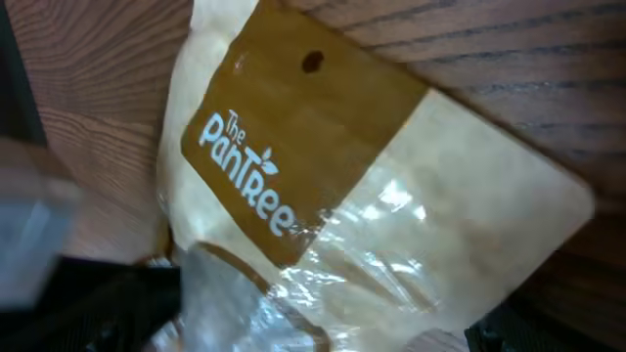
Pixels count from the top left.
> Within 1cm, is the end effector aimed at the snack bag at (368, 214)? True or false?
false
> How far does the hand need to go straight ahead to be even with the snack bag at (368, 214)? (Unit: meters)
0.009
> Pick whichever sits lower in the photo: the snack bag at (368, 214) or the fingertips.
the fingertips
